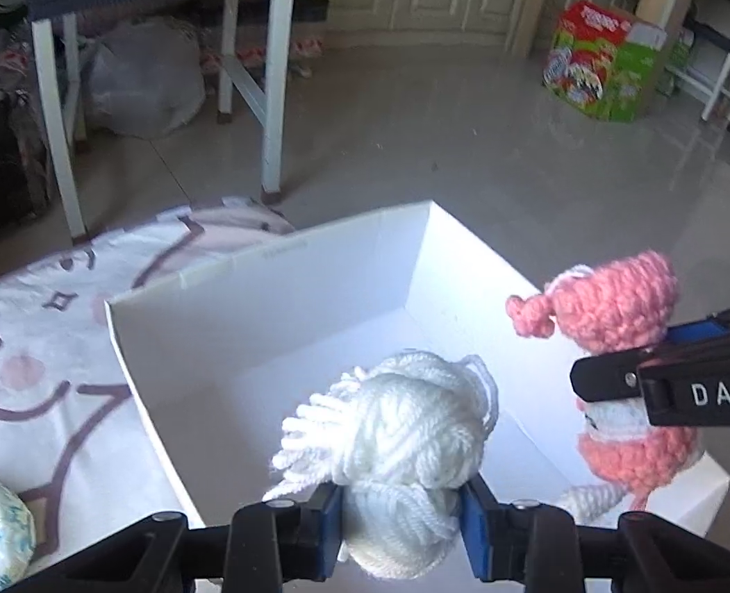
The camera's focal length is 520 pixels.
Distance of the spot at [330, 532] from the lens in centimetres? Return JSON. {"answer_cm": 10.5}
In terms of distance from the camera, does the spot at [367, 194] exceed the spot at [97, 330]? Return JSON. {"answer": true}
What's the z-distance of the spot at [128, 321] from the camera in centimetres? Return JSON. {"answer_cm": 30.2}
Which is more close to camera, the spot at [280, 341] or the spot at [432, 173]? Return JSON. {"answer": "spot at [280, 341]"}
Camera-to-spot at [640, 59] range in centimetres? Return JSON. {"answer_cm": 137.2}
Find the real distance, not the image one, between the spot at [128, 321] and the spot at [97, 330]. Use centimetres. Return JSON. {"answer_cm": 15.3}
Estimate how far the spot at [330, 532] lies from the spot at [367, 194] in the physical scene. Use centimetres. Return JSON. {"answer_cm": 87.3}
